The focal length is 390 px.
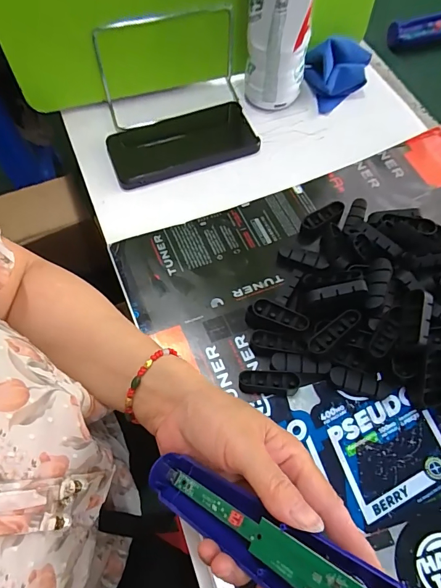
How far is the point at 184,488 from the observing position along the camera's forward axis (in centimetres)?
23.0

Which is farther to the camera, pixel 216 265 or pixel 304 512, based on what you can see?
pixel 216 265

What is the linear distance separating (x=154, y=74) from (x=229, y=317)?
1.236 ft

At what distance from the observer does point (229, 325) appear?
0.343m

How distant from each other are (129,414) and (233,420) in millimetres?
94

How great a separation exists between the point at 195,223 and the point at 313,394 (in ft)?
0.677

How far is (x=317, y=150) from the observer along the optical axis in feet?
1.514

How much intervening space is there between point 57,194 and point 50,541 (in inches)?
39.07

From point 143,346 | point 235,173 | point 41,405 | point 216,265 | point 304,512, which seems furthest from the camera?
point 235,173

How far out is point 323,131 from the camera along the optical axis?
477mm

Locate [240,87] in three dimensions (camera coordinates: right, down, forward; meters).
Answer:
(0.022, -0.242, 0.523)

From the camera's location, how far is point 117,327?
0.296 metres

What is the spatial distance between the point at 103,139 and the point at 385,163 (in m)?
0.305

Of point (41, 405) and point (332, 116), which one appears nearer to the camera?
point (41, 405)

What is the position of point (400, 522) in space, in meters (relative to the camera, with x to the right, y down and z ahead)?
(0.128, 0.163, 0.257)

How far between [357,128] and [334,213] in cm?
13.2

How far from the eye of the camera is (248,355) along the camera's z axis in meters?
0.327

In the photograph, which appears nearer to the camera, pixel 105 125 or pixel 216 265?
pixel 216 265

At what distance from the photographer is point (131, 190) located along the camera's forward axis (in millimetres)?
433

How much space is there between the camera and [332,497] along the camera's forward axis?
0.200 meters

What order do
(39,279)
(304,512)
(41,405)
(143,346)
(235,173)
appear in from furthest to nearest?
(235,173)
(39,279)
(143,346)
(41,405)
(304,512)

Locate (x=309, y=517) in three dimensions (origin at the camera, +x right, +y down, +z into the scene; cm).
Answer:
(4.6, 11.5, 18.4)

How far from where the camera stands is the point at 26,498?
7.14 inches
